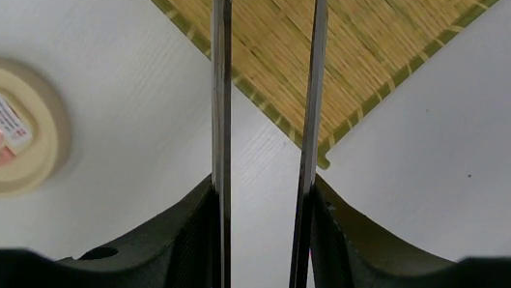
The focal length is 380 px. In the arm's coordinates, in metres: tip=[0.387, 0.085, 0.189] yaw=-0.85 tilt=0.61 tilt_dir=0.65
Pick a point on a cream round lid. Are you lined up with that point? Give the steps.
Cream round lid: pixel (14, 117)
Going straight down, the gripper lands at: (254, 101)
Gap right in the picture ~ -0.190 m
Gap up in the picture ~ -0.012 m
Picture right, in the arm's axes = (cos(yaw), sin(yaw)) = (cos(-0.85), sin(-0.85)) = (0.660, -0.751)
Picture up, in the arm's axes = (-sin(yaw), cos(yaw)) = (0.751, 0.660)
Move = gap right * picture right + gap up * picture up = -0.190 * (0.660, -0.751) + (-0.012) * (0.751, 0.660) = (-0.134, 0.135) m
New position = tip + move = (0.387, 0.085) + (-0.134, 0.135) = (0.253, 0.220) m
Length of the move = sqrt((-0.134)**2 + 0.135**2) = 0.190 m
Lined up (within 0.02 m)? 0.190 >= 0.02, so no
